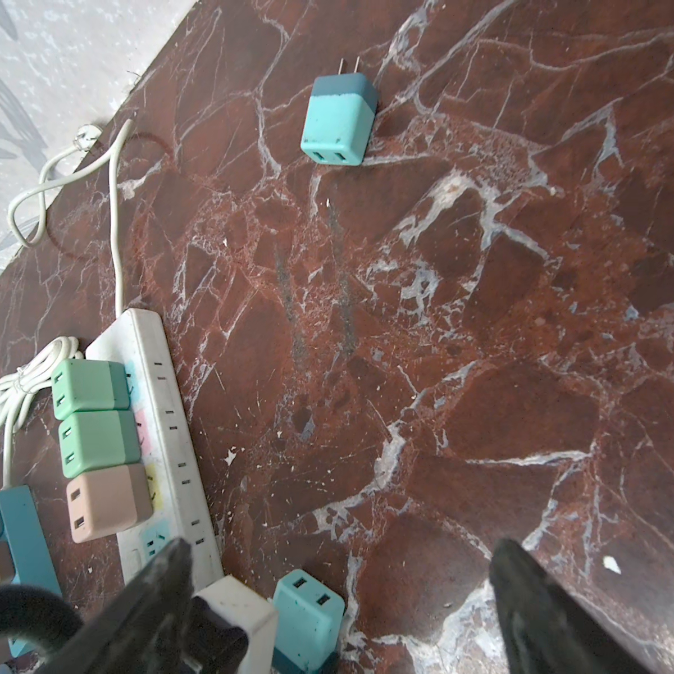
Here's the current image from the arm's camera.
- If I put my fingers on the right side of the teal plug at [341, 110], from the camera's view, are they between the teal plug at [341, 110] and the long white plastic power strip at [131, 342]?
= no
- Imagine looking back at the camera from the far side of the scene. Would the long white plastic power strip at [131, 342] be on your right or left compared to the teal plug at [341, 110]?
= right
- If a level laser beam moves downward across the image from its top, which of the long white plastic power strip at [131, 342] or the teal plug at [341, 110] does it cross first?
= the teal plug
